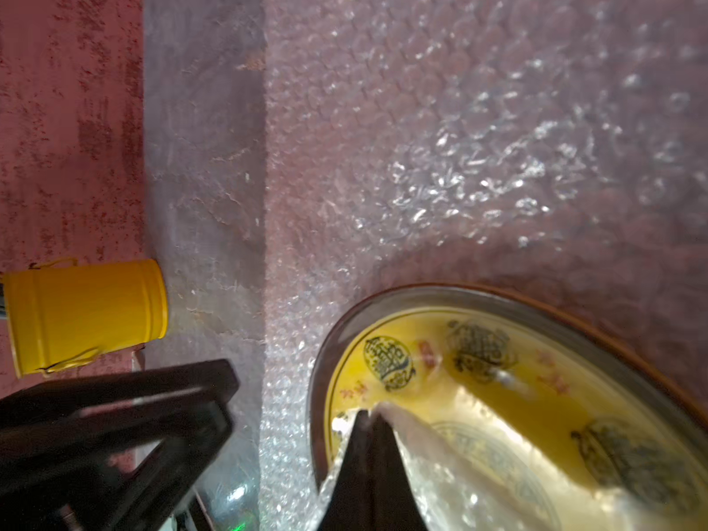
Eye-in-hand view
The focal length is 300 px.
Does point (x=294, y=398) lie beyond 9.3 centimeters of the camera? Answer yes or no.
yes

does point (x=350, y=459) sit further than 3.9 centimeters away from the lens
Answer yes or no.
yes

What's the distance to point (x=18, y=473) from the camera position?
approx. 8.6 centimeters

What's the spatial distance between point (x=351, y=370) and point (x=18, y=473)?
approx. 10.7 centimeters

